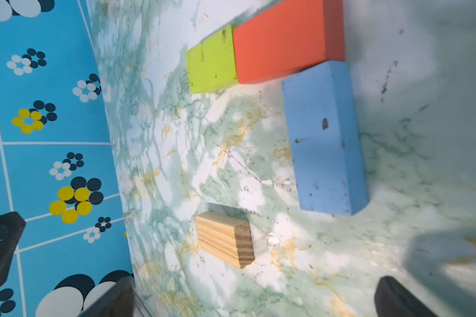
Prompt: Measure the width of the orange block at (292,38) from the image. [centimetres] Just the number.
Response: 3.1

